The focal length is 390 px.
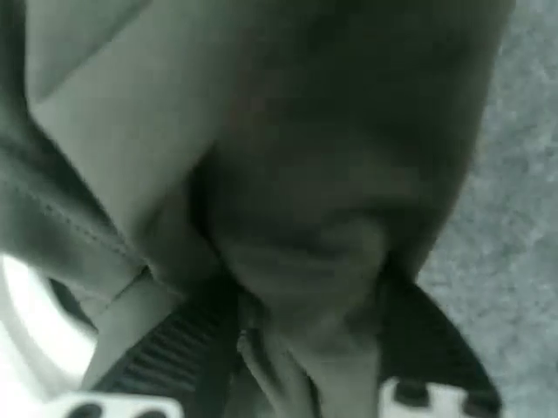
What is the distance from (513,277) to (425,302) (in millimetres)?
43

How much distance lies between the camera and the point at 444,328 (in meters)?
0.092

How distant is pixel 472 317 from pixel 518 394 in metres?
0.039

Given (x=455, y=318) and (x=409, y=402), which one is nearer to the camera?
(x=409, y=402)

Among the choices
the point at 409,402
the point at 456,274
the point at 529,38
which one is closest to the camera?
the point at 409,402

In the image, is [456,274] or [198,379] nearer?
[198,379]

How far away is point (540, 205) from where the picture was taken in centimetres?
11.6

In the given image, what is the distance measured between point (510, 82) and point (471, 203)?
1.35 inches

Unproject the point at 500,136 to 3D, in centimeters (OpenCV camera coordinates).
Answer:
(6.2, -2.0, 10.9)

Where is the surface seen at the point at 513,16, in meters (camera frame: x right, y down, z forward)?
(0.060, -0.049, 0.100)

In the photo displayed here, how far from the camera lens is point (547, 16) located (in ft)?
0.327

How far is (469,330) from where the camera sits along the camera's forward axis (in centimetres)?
13.1

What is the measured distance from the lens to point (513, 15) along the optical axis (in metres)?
0.099

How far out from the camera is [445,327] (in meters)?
0.092

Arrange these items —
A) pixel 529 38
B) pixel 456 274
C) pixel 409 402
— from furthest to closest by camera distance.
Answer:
pixel 456 274
pixel 529 38
pixel 409 402

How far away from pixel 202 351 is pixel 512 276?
9.7cm

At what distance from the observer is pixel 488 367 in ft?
0.446

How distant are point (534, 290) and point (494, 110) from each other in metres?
0.060

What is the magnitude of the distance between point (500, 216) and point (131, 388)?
10.8 centimetres

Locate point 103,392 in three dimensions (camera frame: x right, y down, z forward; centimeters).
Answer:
(-3.4, 3.6, 7.7)

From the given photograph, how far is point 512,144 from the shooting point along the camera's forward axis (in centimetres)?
11.0

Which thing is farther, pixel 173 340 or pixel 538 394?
pixel 538 394

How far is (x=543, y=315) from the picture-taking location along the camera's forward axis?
0.128m
